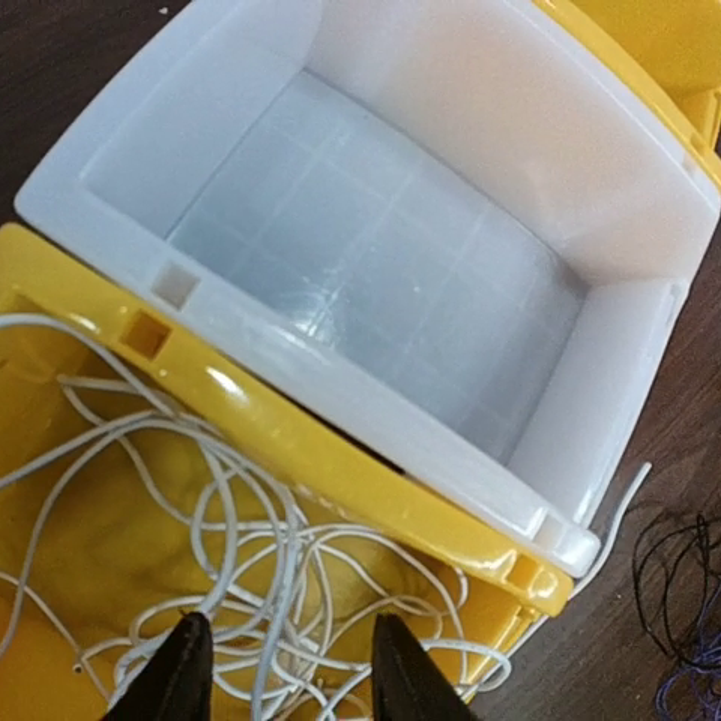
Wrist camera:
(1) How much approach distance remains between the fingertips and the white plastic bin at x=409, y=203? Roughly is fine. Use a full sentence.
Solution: For the fingertips to be even with the white plastic bin at x=409, y=203, the arm must advance 12 cm.
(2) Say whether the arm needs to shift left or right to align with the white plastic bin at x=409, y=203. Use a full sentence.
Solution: In this image, the white plastic bin at x=409, y=203 sits on the gripper's right.
